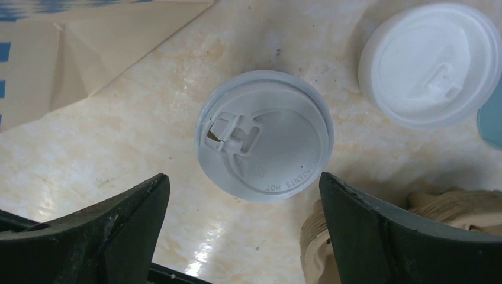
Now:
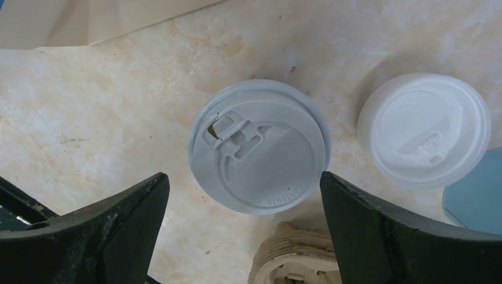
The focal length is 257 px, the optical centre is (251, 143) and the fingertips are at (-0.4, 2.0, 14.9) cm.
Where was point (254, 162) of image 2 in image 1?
[261, 152]
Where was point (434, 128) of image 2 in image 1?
[440, 61]
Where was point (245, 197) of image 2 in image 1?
[265, 186]
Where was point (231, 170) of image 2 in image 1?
[242, 166]
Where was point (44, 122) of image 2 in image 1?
[79, 173]
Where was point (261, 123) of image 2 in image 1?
[254, 115]
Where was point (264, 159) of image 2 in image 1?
[269, 146]
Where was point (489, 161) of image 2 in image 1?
out of view
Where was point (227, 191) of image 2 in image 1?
[246, 187]
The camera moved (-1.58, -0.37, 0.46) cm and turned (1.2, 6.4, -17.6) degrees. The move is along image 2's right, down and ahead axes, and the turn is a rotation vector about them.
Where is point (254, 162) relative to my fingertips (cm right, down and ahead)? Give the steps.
In image 1: (261, 152)
Lens distortion: small
Without the rotation = (261, 152) rotated by (-1.2, -6.4, 17.6) degrees = (229, 156)
Shift in x = 229 - 254 = -25 px
Pixels from centre = 229 - 251 = -22 px
Depth = (focal length * move right - pixels from centre * move ahead) / shift = (257 * (-1.58) - (-22) * 0.46) / (-25) = (-406.06 - (-10.12)) / (-25) = -395.94 / (-25) = 15.8 cm
Right of the camera = (x - centre x) * depth / focal length = (254 - 251) * 15.8 / 257 = 0.2 cm
Down from the camera = (y - centre y) * depth / focal length = (162 - 143) * 15.8 / 257 = 1.2 cm
From the fingertips = (right, down, depth) - fingertips = (0.2, 1.2, 15.8) - (-0.4, 2.0, 14.9) = (0.6, -0.8, 0.9) cm
Would the fingertips close on that exact spot? maybe
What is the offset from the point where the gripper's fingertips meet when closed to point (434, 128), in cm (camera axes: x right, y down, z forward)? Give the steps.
In image 1: (440, 61)
Lens distortion: small
Without the rotation = (440, 61) rotated by (-1.2, -6.4, 17.6) degrees = (412, 125)
Shift in x = 412 - 434 = -22 px
Pixels from centre = 412 - 251 = 161 px
Depth = (focal length * move right - pixels from centre * move ahead) / shift = (257 * (-1.58) - 161 * 0.46) / (-22) = (-406.06 - 74.06) / (-22) = -480.12 / (-22) = 21.8 cm
Right of the camera ~ 15.8 cm
Down from the camera ~ -1.3 cm
From the fingertips = (right, down, depth) - fingertips = (15.8, -1.3, 21.8) - (-0.4, 2.0, 14.9) = (16.2, -3.3, 6.9) cm
Would the fingertips close on that exact spot? no
